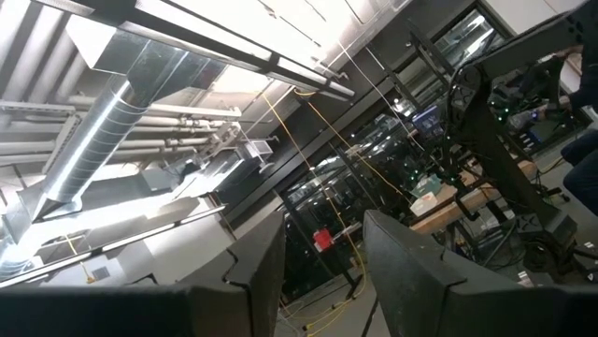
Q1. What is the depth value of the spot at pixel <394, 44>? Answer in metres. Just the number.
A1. 4.396

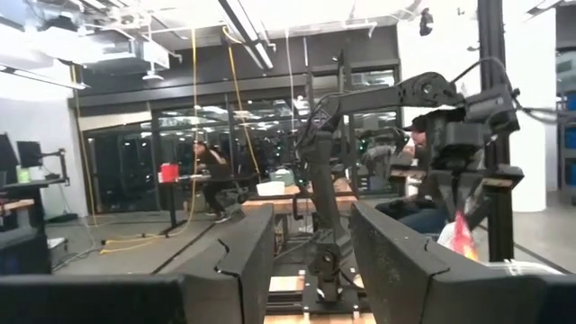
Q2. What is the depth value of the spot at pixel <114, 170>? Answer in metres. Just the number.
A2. 4.909

